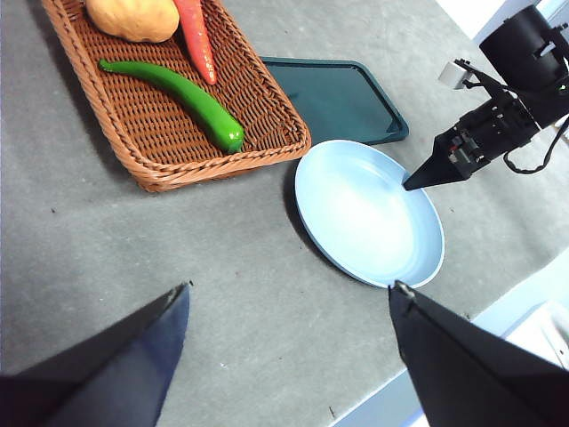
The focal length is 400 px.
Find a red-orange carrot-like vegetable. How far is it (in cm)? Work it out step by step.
Position in the image: (197, 40)
Opposite edges: (186, 44), (208, 38)
Size in the image = √((208 − 186)² + (44 − 38)²) = 23 px
Real size ≈ 2.5 cm
Depth = focal length × real size ÷ size in the image = 400 × 2.5 ÷ 23 = 43.5 cm
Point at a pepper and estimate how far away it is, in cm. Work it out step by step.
Position in the image: (182, 94)
Opposite edges: (125, 60), (243, 140)
Size in the image = √((243 − 125)² + (140 − 60)²) = 143 px
Real size ≈ 14.1 cm
Depth = focal length × real size ÷ size in the image = 400 × 14.1 ÷ 143 = 39.4 cm
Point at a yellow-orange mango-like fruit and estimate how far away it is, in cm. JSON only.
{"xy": [134, 18], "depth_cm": 41.1}
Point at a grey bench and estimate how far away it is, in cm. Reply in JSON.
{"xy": [134, 258], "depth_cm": 33.0}
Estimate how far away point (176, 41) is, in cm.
47.6
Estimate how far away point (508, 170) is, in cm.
71.3
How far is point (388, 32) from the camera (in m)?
0.800
